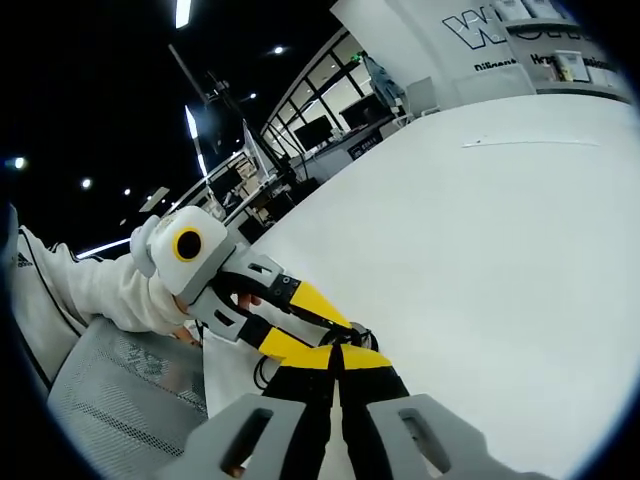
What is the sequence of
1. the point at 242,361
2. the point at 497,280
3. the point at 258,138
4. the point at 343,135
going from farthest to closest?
1. the point at 343,135
2. the point at 258,138
3. the point at 242,361
4. the point at 497,280

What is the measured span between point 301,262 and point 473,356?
0.864ft

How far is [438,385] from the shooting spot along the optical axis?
0.090 metres

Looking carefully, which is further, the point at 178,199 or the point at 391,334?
the point at 178,199

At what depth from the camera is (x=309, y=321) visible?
0.506 feet

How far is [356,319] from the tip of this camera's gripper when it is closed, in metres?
0.048

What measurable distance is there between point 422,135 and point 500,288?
1.918ft

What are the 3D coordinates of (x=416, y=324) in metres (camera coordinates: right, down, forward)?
(0.061, 0.055, 0.133)

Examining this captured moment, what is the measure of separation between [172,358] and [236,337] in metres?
0.222

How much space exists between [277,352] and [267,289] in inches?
1.99

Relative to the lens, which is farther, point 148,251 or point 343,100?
point 343,100

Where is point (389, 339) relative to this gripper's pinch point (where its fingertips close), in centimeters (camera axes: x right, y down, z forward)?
(3.8, 0.5, 1.1)

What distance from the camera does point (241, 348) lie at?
0.734 ft

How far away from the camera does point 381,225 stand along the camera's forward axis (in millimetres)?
270

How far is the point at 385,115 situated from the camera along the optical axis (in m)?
2.101

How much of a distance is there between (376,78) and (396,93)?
0.275 m

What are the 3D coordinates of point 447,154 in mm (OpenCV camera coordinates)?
(221, -173, 330)

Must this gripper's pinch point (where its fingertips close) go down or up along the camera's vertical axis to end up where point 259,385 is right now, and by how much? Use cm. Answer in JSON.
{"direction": "down", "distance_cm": 7.0}

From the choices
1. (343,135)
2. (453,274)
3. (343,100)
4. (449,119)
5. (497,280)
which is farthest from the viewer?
(343,100)

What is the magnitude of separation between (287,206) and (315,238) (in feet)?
10.607

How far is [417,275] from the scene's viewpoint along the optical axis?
0.554ft

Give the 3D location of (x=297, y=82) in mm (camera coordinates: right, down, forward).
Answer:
(-664, -3310, 3320)

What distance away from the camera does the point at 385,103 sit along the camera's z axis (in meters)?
1.959

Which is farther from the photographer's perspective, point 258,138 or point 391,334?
point 258,138

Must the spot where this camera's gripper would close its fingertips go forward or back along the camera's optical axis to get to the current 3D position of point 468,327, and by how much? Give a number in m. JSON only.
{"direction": "back", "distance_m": 0.020}

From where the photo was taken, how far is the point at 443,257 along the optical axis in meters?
0.165

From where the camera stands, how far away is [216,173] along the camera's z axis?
4483 millimetres
